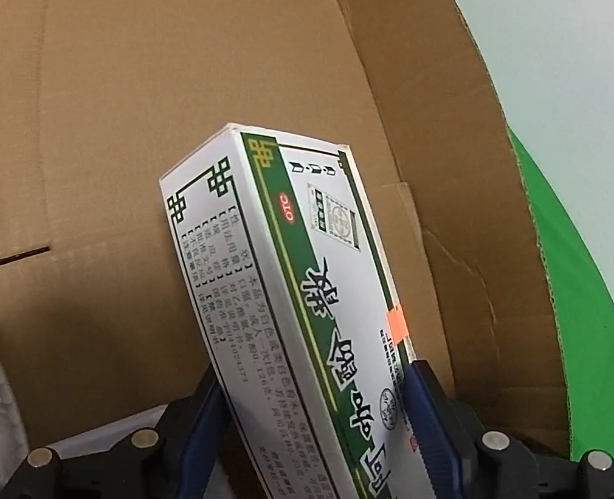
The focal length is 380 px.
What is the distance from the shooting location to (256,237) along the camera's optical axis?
3.40 inches

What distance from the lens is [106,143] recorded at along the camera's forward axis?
118 mm

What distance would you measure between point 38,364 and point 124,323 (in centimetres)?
3.4

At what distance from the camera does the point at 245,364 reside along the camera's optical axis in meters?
0.09

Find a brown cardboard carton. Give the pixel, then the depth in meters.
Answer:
(131, 103), 0.125 meters

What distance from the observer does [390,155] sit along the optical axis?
193mm

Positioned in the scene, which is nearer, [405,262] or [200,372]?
[200,372]

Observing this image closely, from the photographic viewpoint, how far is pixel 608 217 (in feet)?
1.33

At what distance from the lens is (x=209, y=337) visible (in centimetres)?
10.0

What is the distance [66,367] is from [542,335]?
0.20m

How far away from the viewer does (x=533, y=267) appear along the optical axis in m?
0.15

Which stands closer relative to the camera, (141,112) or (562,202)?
(141,112)

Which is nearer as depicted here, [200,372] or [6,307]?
[6,307]

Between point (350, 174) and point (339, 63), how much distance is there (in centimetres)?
10.2

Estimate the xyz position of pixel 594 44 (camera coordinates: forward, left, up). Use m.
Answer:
(0.355, -0.407, 0.302)

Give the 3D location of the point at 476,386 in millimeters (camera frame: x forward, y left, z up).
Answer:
(181, -94, -75)

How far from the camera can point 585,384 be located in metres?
0.28

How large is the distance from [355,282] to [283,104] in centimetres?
9.7
